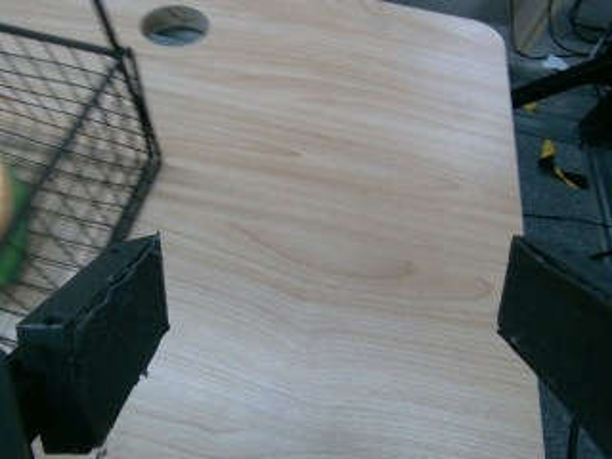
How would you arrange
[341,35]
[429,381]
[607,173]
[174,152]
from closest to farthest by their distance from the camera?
[429,381]
[174,152]
[341,35]
[607,173]

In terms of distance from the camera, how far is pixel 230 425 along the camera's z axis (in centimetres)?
17.3

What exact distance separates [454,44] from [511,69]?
1.134 m

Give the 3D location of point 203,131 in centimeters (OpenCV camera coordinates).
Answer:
(-6.2, -6.0, 25.2)

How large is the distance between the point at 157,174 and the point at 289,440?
0.153 m

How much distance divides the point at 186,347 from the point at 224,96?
162 millimetres

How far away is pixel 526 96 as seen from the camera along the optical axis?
1055 millimetres

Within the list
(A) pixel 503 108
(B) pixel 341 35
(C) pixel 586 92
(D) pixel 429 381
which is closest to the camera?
(D) pixel 429 381

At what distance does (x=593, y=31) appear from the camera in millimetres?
1227

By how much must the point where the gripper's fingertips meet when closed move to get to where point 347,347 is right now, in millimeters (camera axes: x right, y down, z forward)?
(12, 48, 81)

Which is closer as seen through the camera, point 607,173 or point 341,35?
point 341,35

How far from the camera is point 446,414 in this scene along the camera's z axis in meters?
0.184

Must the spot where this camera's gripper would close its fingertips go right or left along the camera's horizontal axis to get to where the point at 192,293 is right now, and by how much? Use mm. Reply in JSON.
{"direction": "left", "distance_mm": 61}

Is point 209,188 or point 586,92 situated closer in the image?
point 209,188

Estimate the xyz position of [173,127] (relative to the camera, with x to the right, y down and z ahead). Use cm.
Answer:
(-8.1, -6.2, 25.1)

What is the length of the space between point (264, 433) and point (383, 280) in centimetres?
9.0

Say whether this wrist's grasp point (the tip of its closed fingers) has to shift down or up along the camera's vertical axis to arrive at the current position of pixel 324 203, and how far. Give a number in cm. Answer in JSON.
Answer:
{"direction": "up", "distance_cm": 2.1}

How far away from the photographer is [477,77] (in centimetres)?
30.2

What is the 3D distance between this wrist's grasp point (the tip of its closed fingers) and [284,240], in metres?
0.107

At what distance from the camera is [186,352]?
0.185 metres

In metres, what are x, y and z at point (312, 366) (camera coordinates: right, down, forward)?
(0.003, 0.062, 0.188)

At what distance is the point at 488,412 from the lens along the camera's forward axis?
0.185 m

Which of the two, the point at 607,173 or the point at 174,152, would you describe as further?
the point at 607,173

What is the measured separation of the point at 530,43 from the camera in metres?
1.275

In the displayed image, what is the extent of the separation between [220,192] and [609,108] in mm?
1248

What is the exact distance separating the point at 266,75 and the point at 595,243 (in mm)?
968

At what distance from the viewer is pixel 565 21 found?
1218mm
